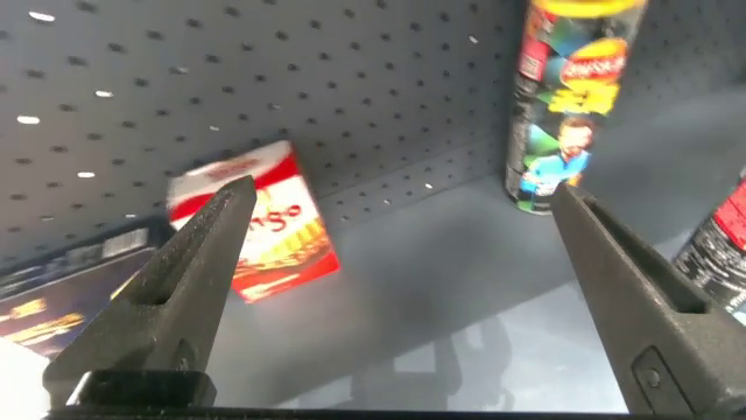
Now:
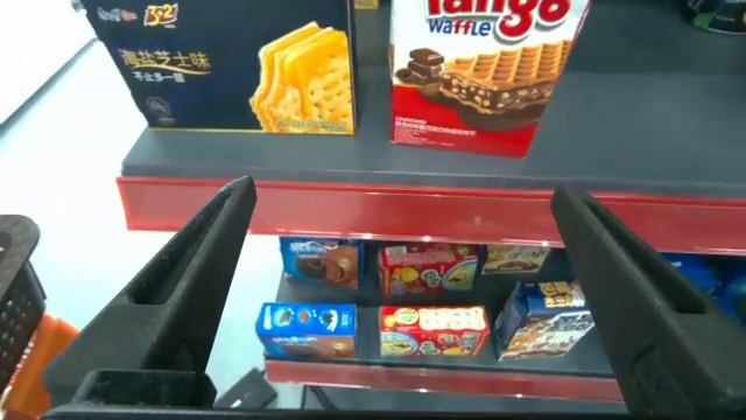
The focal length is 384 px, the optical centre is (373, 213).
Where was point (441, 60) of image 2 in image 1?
out of view
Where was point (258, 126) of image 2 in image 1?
out of view
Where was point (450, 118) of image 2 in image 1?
out of view
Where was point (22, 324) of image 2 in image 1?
out of view
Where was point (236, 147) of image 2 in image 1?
out of view
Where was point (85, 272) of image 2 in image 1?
out of view
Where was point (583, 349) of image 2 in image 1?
out of view
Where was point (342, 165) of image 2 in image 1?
out of view
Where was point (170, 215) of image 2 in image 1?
out of view
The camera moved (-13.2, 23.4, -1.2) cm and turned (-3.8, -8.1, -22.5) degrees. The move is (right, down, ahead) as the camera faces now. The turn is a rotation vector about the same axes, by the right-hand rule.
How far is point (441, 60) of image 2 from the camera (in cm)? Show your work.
In image 1: out of view, so can't triangulate
Estimated depth ≈ 21.9 cm
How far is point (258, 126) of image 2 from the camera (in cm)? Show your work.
In image 1: out of view, so can't triangulate
Estimated depth ≈ 28.7 cm
